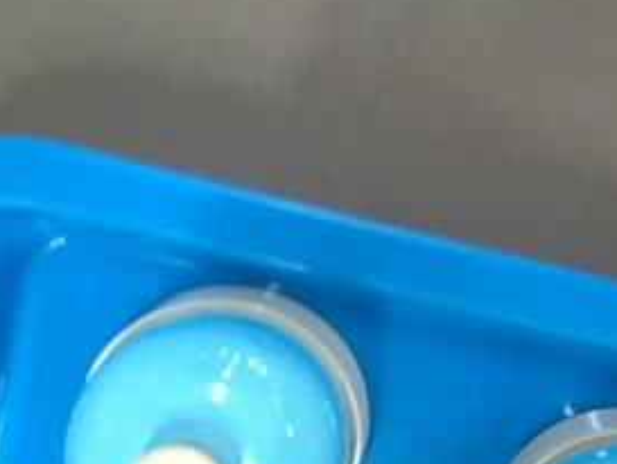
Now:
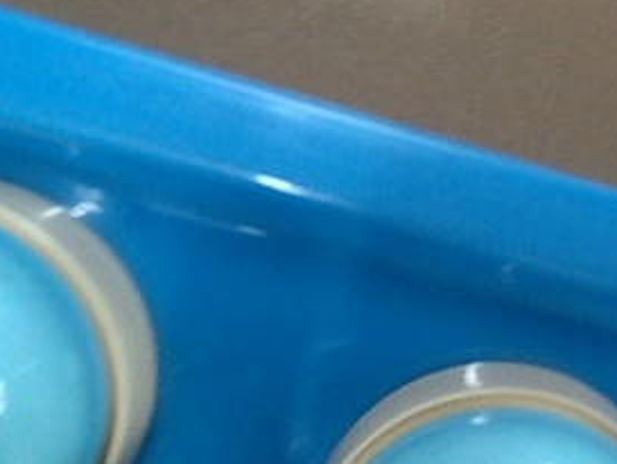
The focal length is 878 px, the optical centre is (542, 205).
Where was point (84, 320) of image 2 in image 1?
[337, 388]
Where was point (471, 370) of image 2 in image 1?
[594, 416]
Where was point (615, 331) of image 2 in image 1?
out of view
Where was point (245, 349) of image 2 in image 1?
[428, 399]
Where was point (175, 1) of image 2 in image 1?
[376, 152]
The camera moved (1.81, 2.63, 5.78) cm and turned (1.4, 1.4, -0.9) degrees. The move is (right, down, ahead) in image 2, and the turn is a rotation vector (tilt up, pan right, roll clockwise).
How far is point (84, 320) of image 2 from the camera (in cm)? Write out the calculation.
In image 1: (337, 388)
Lens distortion: small
Without the rotation = (337, 388) rotated by (-1.4, -1.4, 0.9) degrees = (310, 408)
Shift in x = 310 − 84 = 226 px
Pixels from centre = 310 − 542 = -232 px
Depth = (focal length × move right − pixels from centre × move ahead) ÷ shift = (878 × 1.81 − (-232) × 5.78) ÷ 226 = (1589.18 − (-1340.96)) ÷ 226 = 2930.14 ÷ 226 = 13.0 cm
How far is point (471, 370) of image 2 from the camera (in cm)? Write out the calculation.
In image 1: (594, 416)
Lens distortion: small
Without the rotation = (594, 416) rotated by (-1.4, -1.4, 0.9) degrees = (569, 439)
Shift in x = 569 − 471 = 98 px
Pixels from centre = 569 − 542 = 27 px
Depth = (focal length × move right − pixels from centre × move ahead) ÷ shift = (878 × 1.81 − 27 × 5.78) ÷ 98 = (1589.18 − 156.06) ÷ 98 = 1433.12 ÷ 98 = 14.6 cm
